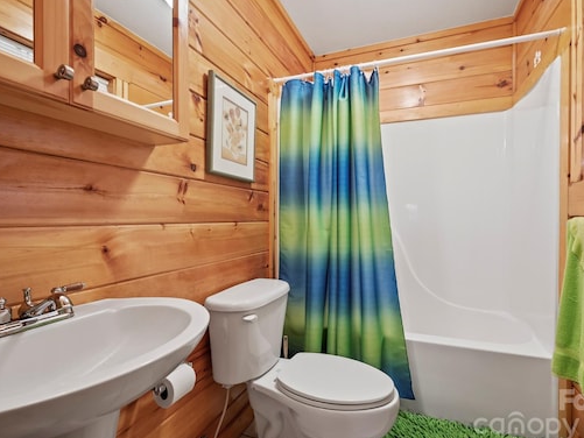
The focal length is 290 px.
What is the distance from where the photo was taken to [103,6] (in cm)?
73

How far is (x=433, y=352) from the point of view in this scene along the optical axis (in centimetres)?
142

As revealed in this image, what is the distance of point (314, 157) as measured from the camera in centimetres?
157

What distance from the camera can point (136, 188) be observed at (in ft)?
3.10

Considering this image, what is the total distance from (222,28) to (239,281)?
1.17 m

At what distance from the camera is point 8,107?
2.14ft

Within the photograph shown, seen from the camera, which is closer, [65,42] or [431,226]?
[65,42]

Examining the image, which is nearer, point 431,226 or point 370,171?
point 370,171

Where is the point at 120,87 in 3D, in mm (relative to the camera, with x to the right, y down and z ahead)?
(-452, -350, 787)

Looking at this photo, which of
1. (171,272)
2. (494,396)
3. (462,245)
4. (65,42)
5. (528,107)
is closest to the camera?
(65,42)

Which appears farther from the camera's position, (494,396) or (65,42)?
(494,396)

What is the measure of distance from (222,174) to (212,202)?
131 millimetres

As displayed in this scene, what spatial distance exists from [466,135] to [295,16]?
1392 millimetres

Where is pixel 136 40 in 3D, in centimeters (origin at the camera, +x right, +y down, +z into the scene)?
(-45, -52, 85)

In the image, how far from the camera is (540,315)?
4.67 feet

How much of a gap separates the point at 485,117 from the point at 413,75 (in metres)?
0.57

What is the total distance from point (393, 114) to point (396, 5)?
668 mm

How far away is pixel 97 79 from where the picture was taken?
665mm

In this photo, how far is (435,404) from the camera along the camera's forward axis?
4.72 ft

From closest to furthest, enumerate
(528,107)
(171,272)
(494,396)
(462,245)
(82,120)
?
(82,120)
(171,272)
(494,396)
(528,107)
(462,245)

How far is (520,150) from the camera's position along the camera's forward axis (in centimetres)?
169

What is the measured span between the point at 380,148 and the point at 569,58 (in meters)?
0.83

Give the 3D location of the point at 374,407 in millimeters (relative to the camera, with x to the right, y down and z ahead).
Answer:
(291, 652, 1022)
